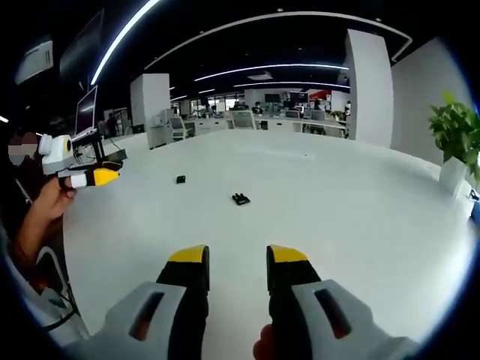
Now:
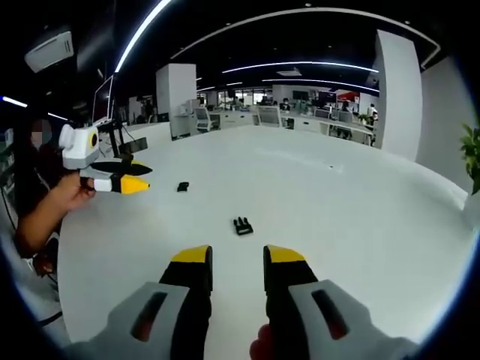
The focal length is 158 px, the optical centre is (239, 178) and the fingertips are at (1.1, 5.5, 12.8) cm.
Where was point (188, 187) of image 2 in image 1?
[185, 180]
